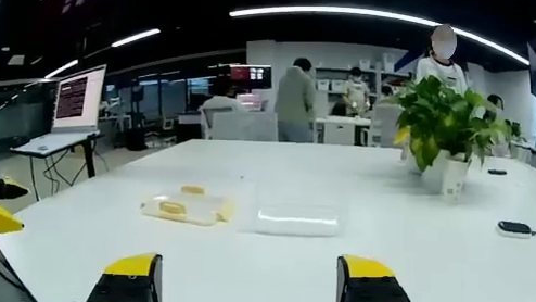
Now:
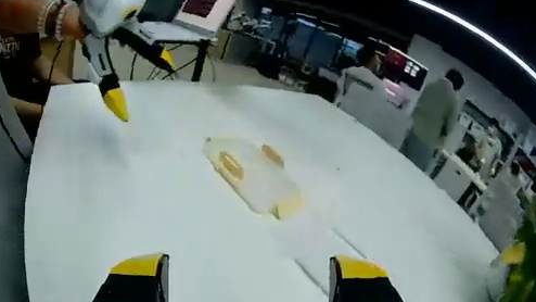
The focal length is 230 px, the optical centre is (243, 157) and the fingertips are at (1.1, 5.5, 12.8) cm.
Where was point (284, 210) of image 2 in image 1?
[226, 214]
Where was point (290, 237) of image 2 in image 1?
[241, 225]
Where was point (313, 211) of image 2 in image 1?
[245, 204]
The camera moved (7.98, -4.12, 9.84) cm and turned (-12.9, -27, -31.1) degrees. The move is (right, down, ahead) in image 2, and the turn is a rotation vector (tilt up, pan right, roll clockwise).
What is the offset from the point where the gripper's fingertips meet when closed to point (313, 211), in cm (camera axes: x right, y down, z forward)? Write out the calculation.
Same point in image 1: (245, 204)
Lens distortion: too large to triangulate
Estimated depth: about 35.6 cm
Right of the camera: about 11.3 cm
Down from the camera: about 8.8 cm
From the fingertips = (right, down, depth) - fingertips = (11.3, 8.8, 35.6) - (1.1, 5.5, 12.8) = (10.2, 3.3, 22.8) cm
Would closing now pinch that exact spot? no
